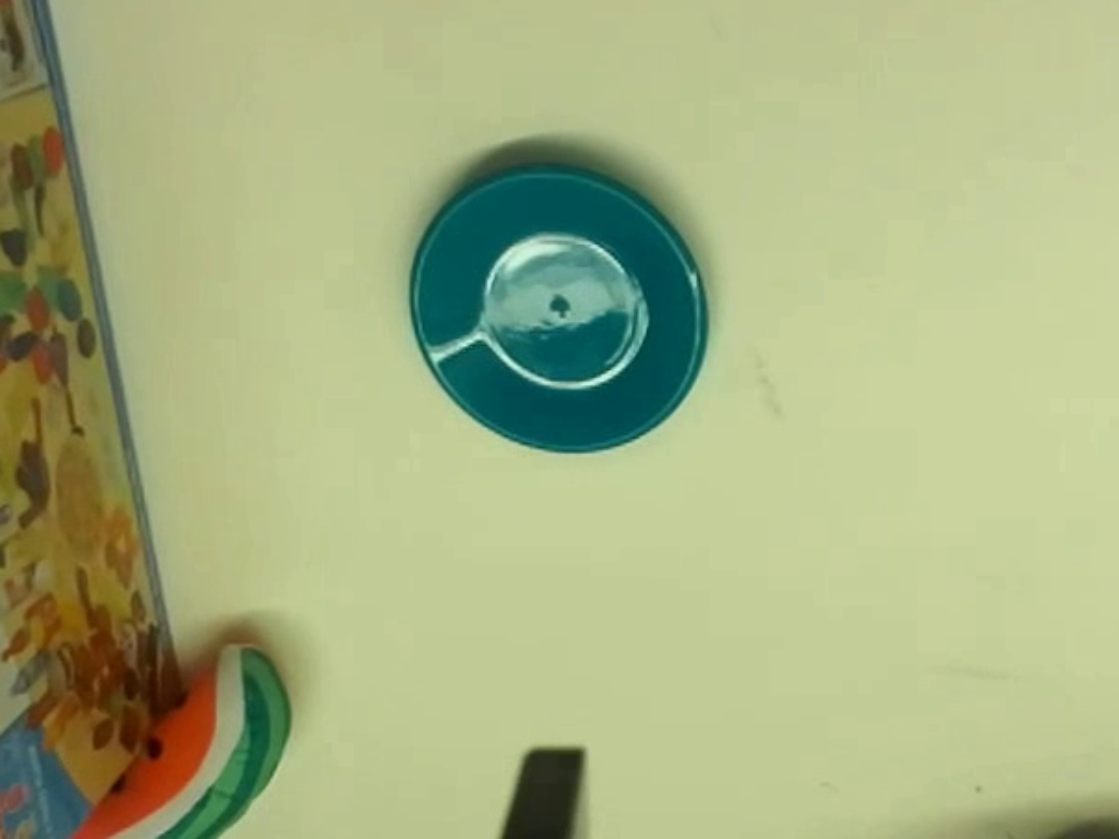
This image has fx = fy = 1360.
The estimated width of the teal disc is 0.098 m.
